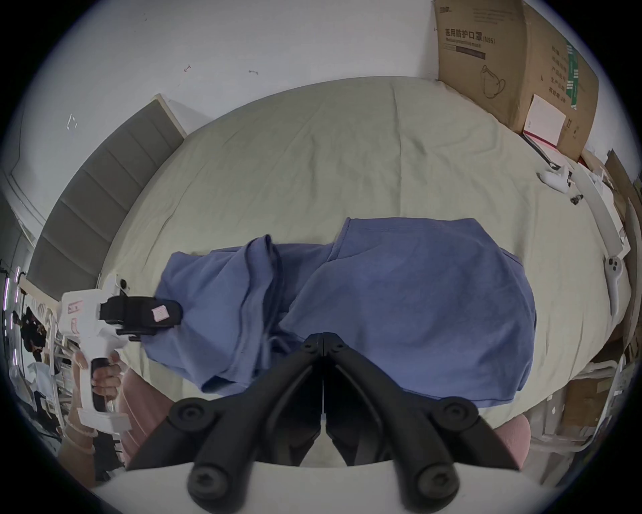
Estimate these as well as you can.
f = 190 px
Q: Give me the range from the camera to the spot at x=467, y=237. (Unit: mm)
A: About 169 millimetres.
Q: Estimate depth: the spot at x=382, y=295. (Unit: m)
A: About 0.162 metres.
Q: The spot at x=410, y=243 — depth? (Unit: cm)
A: About 18.1 centimetres.
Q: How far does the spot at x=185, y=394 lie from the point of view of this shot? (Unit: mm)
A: About 157 millimetres.
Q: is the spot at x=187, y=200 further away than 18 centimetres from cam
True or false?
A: True.
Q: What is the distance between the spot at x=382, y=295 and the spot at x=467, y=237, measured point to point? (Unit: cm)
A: About 12.1 centimetres.
